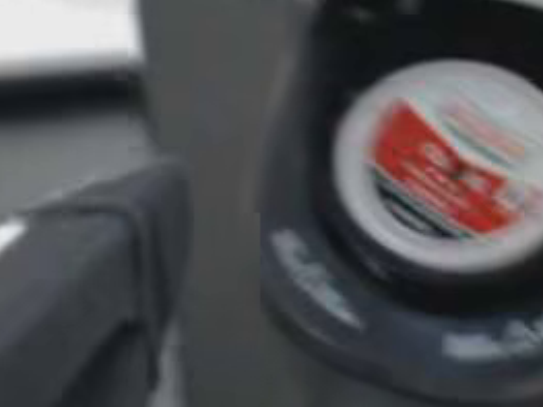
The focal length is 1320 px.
measured depth of the surface at (513, 277): 26.6 centimeters
the surface at (486, 271) depth estimate: 26.5 centimeters
viewer distance to the surface at (62, 108): 78.8 centimeters
farther of the surface at (44, 265) and the surface at (221, 133): The surface at (221, 133)
closer: the surface at (370, 399) or the surface at (230, 44): The surface at (370, 399)
estimated 3D distance, the surface at (221, 133) to the surface at (230, 44): 3.0 centimeters
